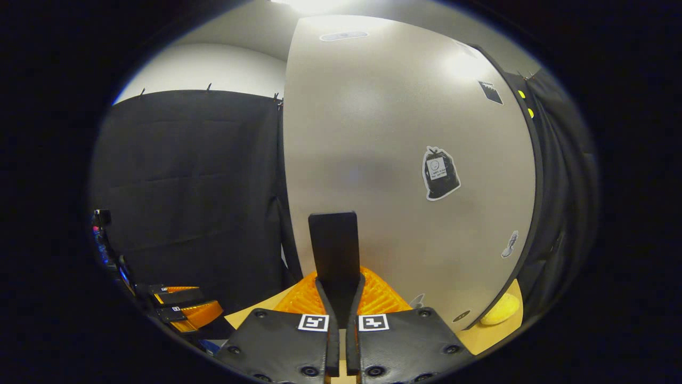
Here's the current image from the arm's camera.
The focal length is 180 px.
the spot at pixel 246,125 / the spot at pixel 230,108 distance (inches): 8.3
the spot at pixel 203,245 camera distance (inches): 29.4
the spot at pixel 230,108 depth (from camera) (inches): 33.8
the spot at pixel 233,133 depth (from camera) (inches): 35.5
the spot at pixel 246,125 vs the spot at pixel 334,285 farther: spot at pixel 246,125
the spot at pixel 259,216 distance from viewpoint (inches): 39.9
